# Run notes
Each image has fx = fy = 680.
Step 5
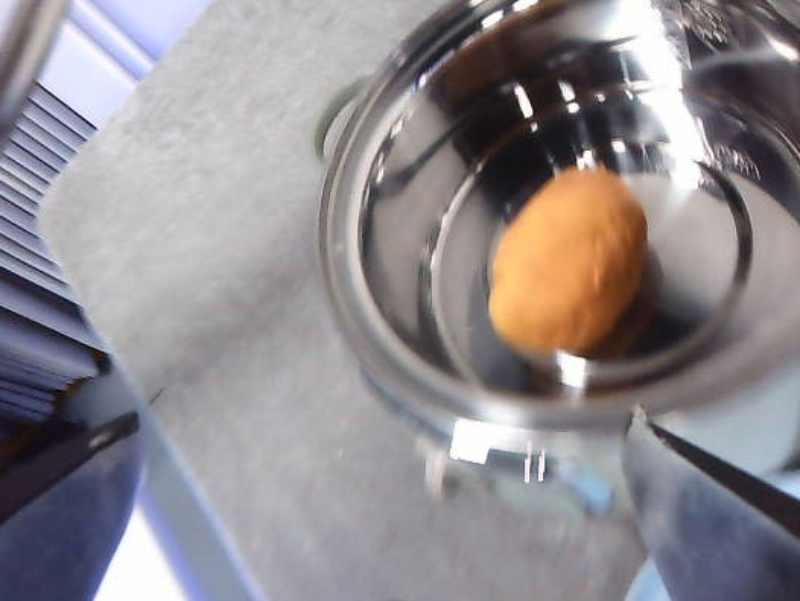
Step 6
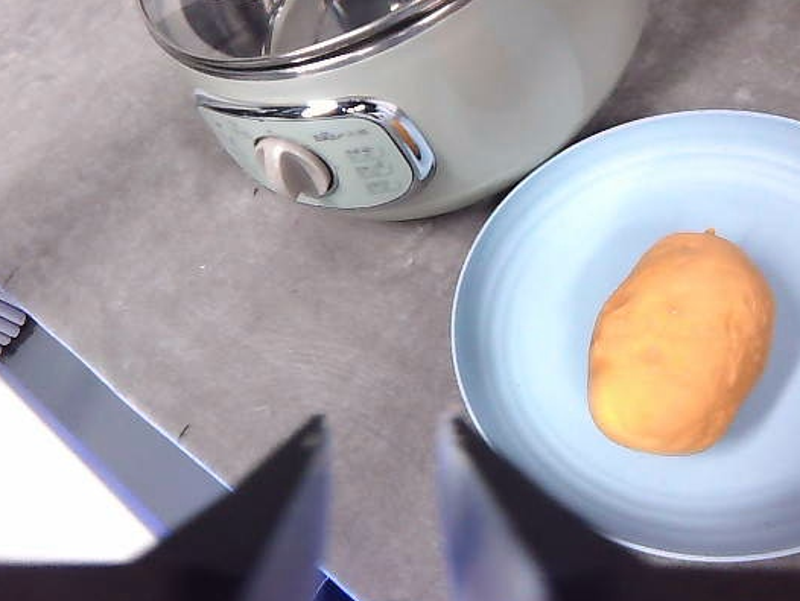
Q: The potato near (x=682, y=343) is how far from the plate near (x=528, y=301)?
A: Around 9.6 cm
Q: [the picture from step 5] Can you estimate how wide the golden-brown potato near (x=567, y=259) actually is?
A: Around 6.5 cm
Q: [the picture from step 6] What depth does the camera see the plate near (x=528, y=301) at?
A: Around 33.5 cm
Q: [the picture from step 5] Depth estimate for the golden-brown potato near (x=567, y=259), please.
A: Around 29.7 cm
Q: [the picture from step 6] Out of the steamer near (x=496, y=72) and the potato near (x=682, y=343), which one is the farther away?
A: The steamer
